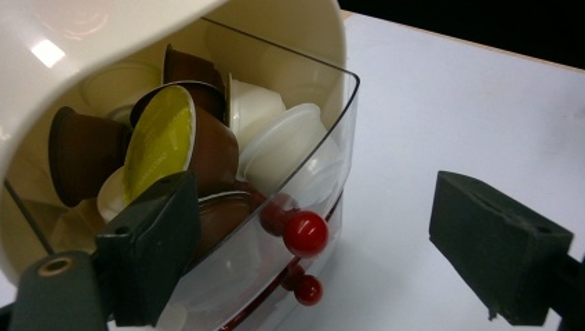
the spot at column 464, row 130 farther than the spot at column 541, row 200 by (centimetres):
6
measured depth of the spot at column 511, row 152 (centimetres):
29
spatial distance the spot at column 402, row 44 to the spot at column 511, row 152 (centimetres):
22
